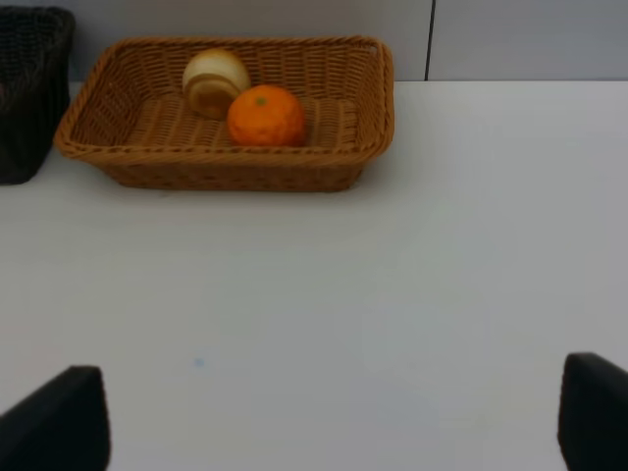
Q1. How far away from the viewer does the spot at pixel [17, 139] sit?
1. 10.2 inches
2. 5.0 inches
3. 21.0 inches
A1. 3. 21.0 inches

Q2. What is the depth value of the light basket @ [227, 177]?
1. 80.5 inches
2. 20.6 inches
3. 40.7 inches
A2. 2. 20.6 inches

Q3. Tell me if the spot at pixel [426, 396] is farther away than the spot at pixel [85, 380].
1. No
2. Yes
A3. 2. Yes

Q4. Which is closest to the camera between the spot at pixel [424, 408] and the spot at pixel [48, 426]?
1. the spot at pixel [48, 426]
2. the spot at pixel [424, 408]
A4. 1. the spot at pixel [48, 426]

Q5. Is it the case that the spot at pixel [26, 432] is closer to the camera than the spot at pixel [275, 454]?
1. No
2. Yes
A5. 2. Yes

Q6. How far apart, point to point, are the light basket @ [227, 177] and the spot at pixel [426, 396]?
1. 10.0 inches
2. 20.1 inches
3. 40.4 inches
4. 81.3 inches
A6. 1. 10.0 inches

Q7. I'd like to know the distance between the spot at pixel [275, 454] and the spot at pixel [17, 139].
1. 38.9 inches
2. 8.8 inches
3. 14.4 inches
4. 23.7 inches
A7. 3. 14.4 inches

